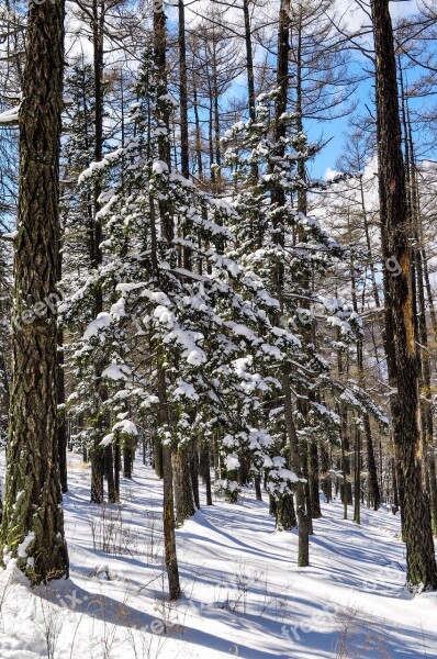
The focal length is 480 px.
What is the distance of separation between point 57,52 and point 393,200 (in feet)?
18.0

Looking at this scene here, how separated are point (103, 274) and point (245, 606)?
4.46 meters

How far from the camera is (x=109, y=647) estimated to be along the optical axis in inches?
155

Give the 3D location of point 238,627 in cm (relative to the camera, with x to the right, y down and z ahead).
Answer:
(22, 326, 527)

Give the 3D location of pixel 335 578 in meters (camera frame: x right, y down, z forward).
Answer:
(2.09, 4.45, 8.61)

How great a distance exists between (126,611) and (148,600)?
70cm

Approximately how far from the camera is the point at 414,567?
7617 mm

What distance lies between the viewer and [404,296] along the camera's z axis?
8023mm

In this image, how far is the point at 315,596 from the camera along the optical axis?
6941mm

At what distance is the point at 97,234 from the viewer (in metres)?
13.4

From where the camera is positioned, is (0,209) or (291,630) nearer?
(291,630)

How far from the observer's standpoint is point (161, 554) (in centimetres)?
787

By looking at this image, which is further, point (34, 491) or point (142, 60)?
point (142, 60)

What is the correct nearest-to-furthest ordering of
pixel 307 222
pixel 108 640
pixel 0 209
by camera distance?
pixel 108 640, pixel 0 209, pixel 307 222

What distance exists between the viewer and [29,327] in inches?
207

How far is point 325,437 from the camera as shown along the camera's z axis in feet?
39.6

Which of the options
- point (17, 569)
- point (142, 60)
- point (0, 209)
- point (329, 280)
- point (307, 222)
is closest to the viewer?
point (17, 569)

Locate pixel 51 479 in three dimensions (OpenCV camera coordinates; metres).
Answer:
(-1.81, 1.62, 5.21)

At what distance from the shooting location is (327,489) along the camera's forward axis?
34.6m

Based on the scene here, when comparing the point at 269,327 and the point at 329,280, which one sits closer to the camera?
the point at 269,327

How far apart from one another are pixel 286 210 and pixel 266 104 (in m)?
2.37

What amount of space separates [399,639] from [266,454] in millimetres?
2586

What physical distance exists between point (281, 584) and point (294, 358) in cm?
454
